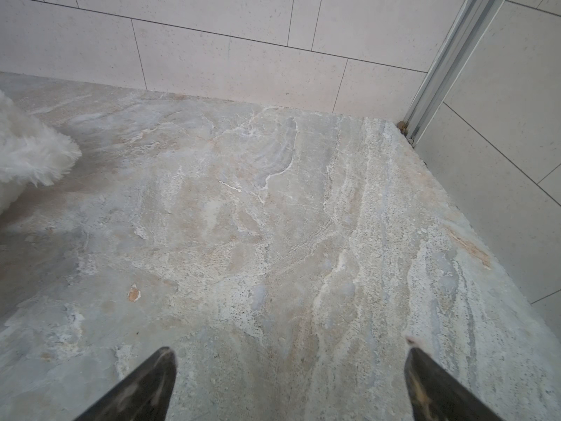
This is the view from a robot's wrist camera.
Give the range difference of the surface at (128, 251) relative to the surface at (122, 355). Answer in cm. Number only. 4.6
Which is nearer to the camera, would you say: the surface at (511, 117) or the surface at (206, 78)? surface at (511, 117)
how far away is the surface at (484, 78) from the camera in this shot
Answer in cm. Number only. 33.8
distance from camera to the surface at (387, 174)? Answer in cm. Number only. 31.5
